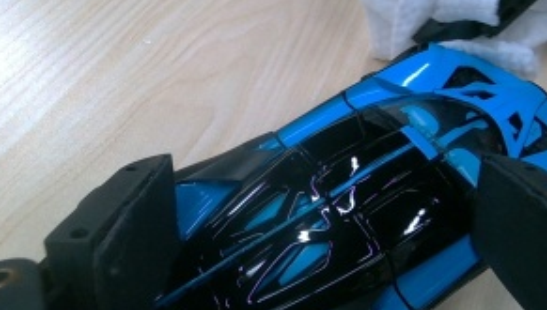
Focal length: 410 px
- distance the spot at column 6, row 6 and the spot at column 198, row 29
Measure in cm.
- 9.6 cm
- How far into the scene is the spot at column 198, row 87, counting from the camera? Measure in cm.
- 16.3 cm
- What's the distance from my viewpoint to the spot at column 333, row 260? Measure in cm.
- 8.5 cm
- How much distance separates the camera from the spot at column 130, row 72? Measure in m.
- 0.170 m
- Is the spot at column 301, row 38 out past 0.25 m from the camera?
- no
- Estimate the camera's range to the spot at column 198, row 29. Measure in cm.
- 18.2 cm
